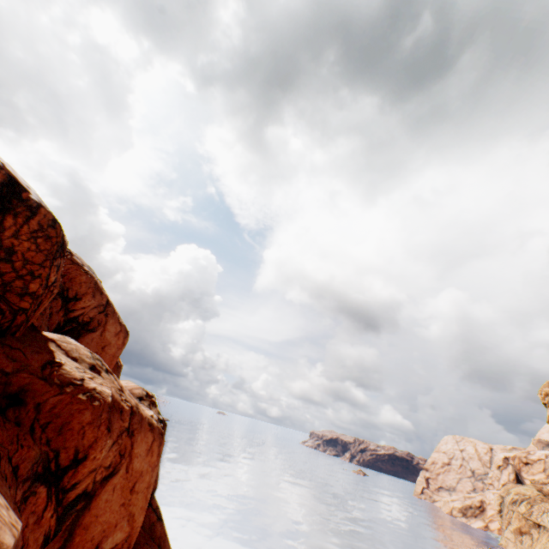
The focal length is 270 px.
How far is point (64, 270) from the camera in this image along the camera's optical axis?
2328 centimetres

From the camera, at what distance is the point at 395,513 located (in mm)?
78125

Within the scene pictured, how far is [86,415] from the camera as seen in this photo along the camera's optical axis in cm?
1198

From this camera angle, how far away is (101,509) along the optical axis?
599 inches

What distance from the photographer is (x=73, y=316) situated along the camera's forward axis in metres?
23.8

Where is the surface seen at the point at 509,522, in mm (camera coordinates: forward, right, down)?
(76250, 65408, 68982)

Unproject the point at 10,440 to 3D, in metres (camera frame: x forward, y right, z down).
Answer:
(9.49, -9.12, 5.74)

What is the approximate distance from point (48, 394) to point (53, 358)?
6.66 ft

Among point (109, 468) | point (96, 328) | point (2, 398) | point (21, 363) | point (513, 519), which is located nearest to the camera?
point (2, 398)

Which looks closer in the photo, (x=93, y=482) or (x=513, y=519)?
(x=93, y=482)

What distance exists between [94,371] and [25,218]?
9339 mm

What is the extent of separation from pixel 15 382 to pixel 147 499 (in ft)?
47.8

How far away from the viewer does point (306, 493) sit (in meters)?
74.0

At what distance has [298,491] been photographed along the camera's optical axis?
7450cm

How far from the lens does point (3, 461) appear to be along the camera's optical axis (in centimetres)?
798

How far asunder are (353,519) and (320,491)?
19690mm

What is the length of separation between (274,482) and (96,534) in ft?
251

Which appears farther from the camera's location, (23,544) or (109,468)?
(109,468)

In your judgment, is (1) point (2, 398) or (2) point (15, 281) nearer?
(1) point (2, 398)

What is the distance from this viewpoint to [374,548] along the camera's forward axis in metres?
48.9

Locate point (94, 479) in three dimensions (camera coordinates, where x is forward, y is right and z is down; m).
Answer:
(13.31, -8.72, 9.92)

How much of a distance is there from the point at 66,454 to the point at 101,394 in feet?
8.76

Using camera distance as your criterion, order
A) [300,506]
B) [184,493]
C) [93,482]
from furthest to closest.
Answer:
[300,506] → [184,493] → [93,482]
